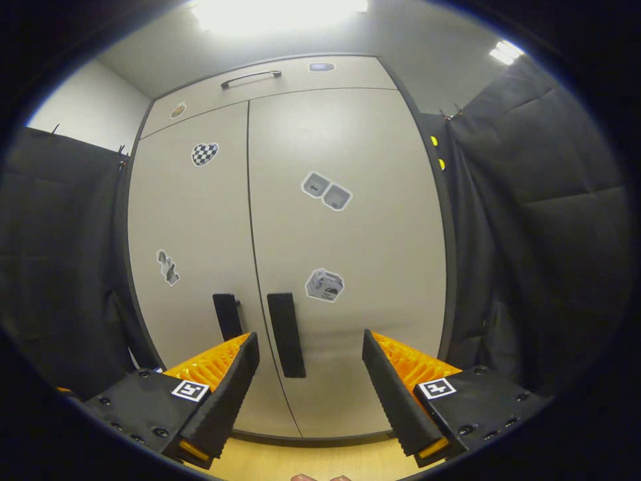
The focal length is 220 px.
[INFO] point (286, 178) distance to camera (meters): 0.246
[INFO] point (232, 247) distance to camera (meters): 0.247
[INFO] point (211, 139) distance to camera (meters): 0.247
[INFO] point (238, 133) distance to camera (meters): 0.246
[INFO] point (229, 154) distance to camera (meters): 0.246
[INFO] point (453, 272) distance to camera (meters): 0.240
